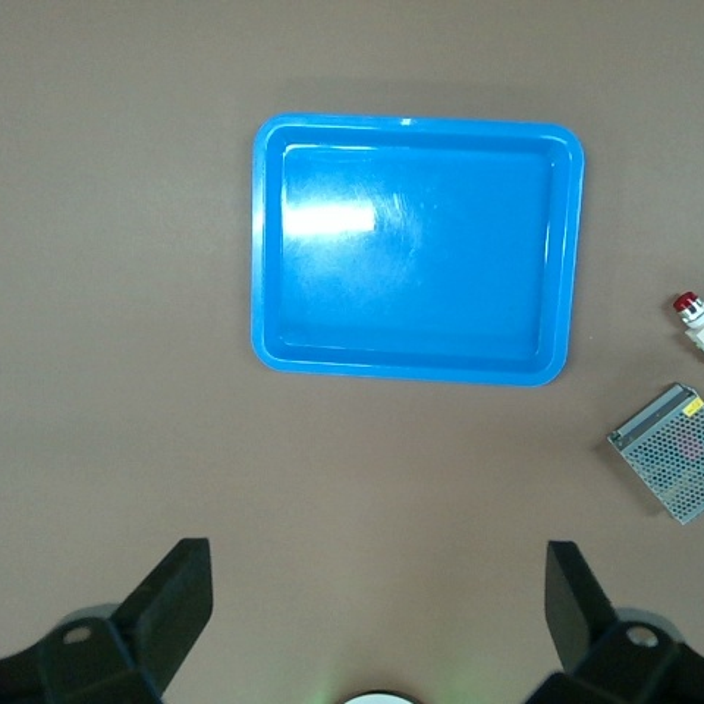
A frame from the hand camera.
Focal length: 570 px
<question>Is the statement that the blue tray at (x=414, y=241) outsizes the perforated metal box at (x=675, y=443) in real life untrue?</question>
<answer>No</answer>
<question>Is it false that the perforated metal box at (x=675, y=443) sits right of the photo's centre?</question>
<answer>No</answer>
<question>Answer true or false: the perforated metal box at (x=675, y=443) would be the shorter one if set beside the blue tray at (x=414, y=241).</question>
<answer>True</answer>
